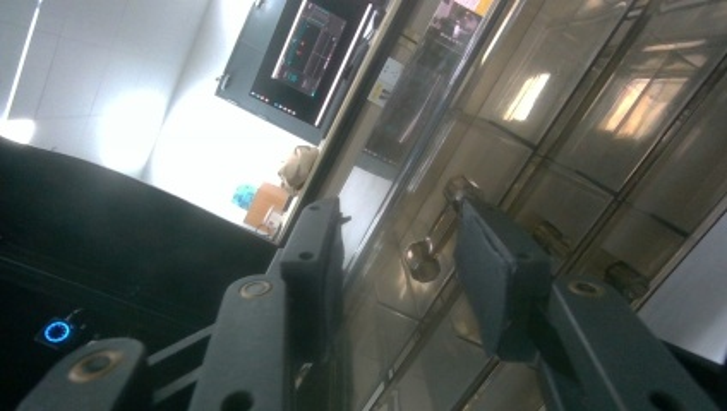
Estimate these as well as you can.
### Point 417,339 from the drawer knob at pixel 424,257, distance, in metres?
I'd say 0.045 metres.

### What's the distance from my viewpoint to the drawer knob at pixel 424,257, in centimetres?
The camera is 10.5 centimetres from the drawer knob at pixel 424,257.

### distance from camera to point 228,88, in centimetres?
356.1 centimetres.

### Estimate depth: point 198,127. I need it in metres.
It's roughly 3.537 metres from the lens.

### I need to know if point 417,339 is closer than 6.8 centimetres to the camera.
no

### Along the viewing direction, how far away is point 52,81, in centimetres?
239.7 centimetres.

